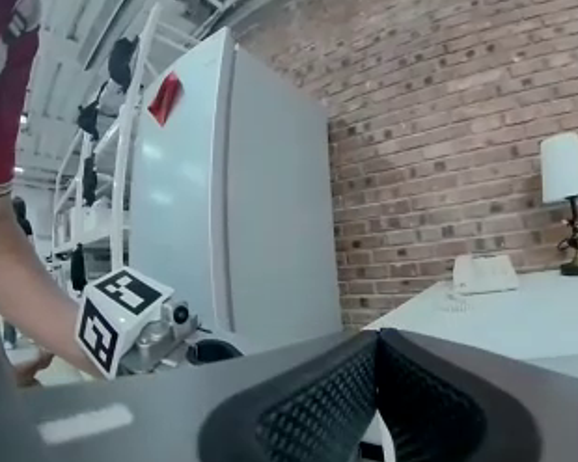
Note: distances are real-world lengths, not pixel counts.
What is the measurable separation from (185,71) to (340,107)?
65.5cm

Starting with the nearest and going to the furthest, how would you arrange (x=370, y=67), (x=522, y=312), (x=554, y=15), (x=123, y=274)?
(x=123, y=274) < (x=522, y=312) < (x=554, y=15) < (x=370, y=67)

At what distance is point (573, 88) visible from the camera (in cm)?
52.0

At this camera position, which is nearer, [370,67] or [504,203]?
[504,203]

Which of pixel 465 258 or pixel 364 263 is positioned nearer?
pixel 465 258

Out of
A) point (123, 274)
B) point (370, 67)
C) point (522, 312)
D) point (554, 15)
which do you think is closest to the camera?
point (123, 274)

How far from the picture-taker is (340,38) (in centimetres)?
117.9

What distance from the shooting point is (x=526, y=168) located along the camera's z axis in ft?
2.144

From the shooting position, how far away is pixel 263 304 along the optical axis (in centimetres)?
77.2

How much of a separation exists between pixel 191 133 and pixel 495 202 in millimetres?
932

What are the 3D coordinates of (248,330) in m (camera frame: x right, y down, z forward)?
(-0.106, 0.248, 0.724)

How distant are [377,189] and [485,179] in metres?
0.409

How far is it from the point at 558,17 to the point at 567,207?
71.6 centimetres

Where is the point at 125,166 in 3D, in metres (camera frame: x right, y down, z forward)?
(-0.620, -0.222, 1.047)

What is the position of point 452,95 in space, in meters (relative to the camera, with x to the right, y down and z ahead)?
(0.563, -0.491, 0.819)

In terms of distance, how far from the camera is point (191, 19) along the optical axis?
1847 mm

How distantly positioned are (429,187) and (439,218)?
0.120m

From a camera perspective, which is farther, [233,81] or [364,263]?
[364,263]

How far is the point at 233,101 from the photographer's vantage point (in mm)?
745

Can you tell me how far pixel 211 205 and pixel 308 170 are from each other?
0.437 m

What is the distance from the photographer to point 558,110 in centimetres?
56.5

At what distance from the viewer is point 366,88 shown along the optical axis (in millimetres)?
1074

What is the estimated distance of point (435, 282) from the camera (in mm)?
874
